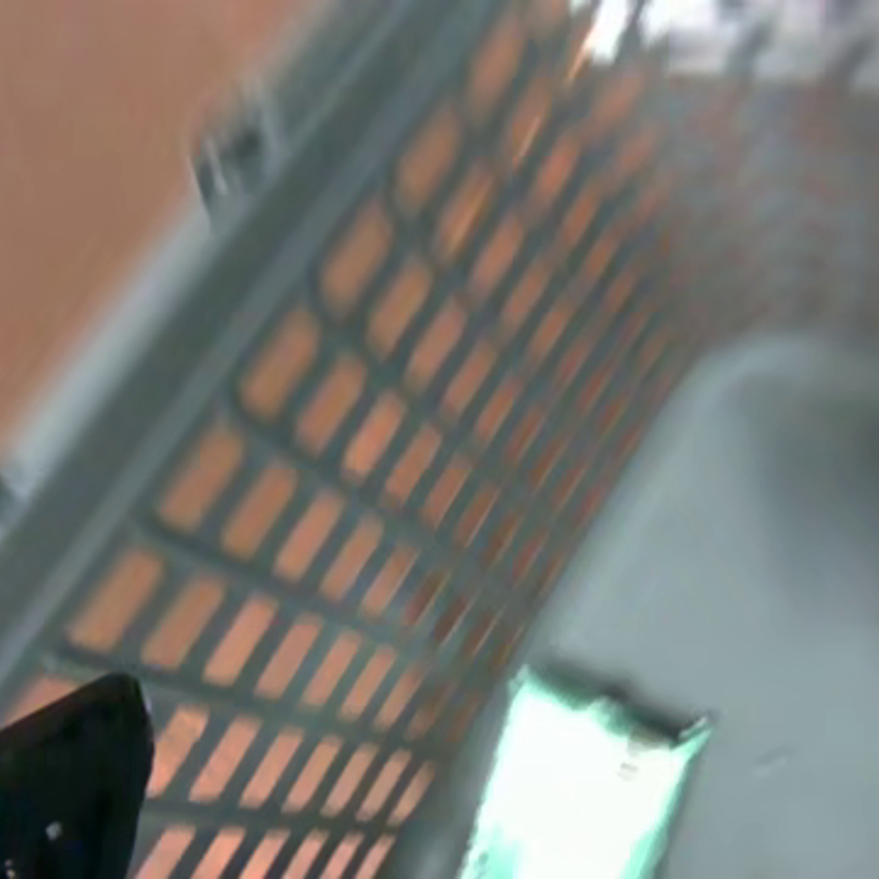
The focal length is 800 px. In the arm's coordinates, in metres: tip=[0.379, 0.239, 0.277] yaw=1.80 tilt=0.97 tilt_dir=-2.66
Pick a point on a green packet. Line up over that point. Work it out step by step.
Green packet: pixel (592, 765)
Spot straight below the gripper: (741, 807)
Offset right in the image ≈ -0.059 m
Offset up in the image ≈ 0.017 m
Image right, in the arm's axes = (cos(yaw), sin(yaw)) = (cos(1.80), sin(1.80)) = (-0.227, 0.974)
Image up, in the arm's axes = (-sin(yaw), cos(yaw)) = (-0.974, -0.227)
Move = offset right × image right + offset up × image up = -0.059 × (-0.227, 0.974) + 0.017 × (-0.974, -0.227) = (-0.003, -0.061) m
Goal = tip + move = (0.379, 0.239) + (-0.003, -0.061) = (0.376, 0.178) m
Length of the move = √((-0.003)² + (-0.061)²) = 0.061 m
Already lined up (within 0.02 m)? 0.061 ≥ 0.02, so no
